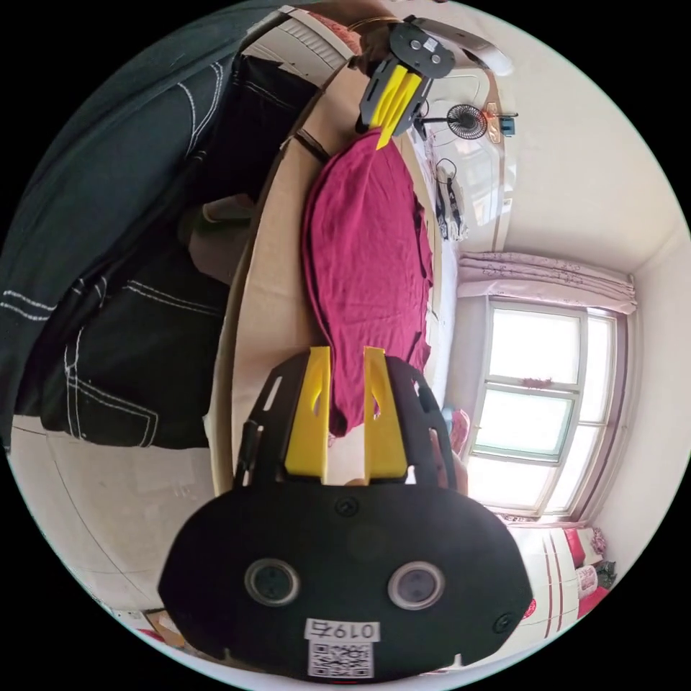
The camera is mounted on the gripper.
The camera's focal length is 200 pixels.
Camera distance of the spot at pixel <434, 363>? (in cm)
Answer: 104.4
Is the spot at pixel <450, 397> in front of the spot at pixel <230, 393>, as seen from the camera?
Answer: no
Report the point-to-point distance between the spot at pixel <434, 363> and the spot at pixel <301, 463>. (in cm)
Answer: 110.5
